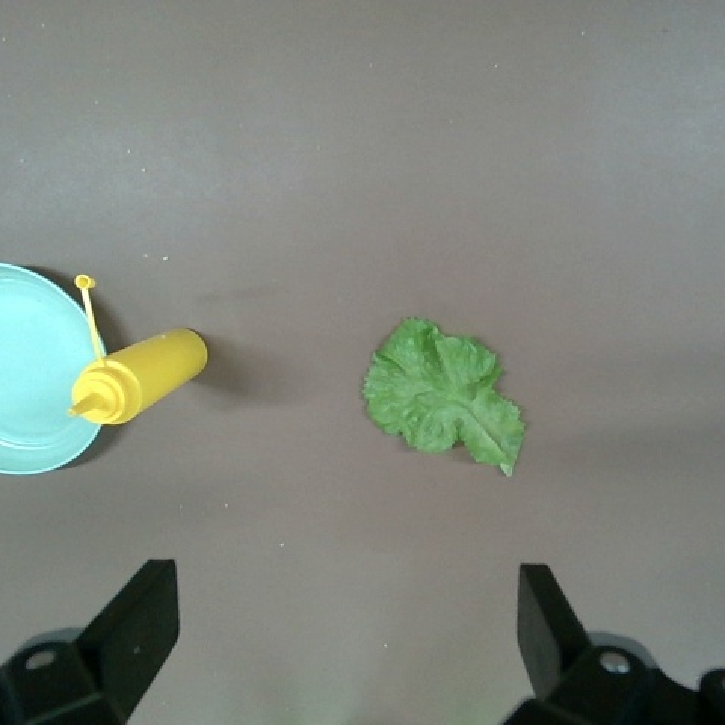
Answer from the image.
Operator: Looking at this photo, which side of the lettuce leaf holds the yellow squeeze bottle near (139, 375), left or right?
A: left
B: right
Robot: A
Operator: Suppose the yellow squeeze bottle near (139, 375) is slid to the right in the camera's view while the gripper stays still. Relative to the gripper, is the yellow squeeze bottle near (139, 375) moving away from it or toward it?
A: toward it
B: away from it
Robot: A
Operator: From the camera's view, which way should the gripper move to reach the lettuce leaf: left or right?
A: left
B: right
Robot: B
